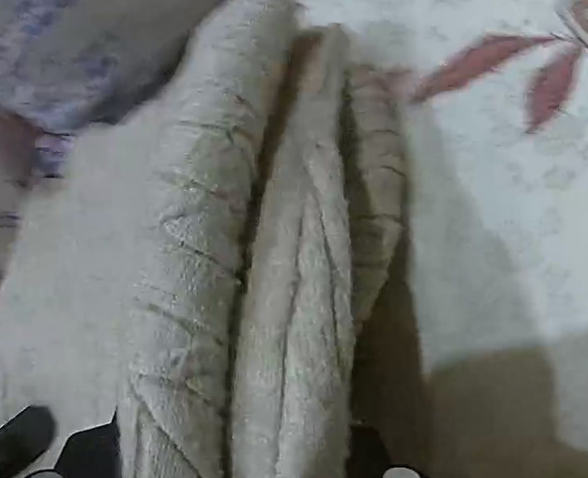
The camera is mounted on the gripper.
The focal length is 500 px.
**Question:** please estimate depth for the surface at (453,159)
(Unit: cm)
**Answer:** Around 14.1 centimetres

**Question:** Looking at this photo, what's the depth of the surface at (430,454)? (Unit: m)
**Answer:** Around 0.120 metres

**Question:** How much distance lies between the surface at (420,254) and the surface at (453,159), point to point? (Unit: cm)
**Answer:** Around 3.0 centimetres

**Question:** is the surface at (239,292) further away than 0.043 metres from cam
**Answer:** Yes

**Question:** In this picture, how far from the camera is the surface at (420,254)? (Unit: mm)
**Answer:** Around 141 millimetres

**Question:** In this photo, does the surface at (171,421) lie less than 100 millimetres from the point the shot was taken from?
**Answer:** Yes

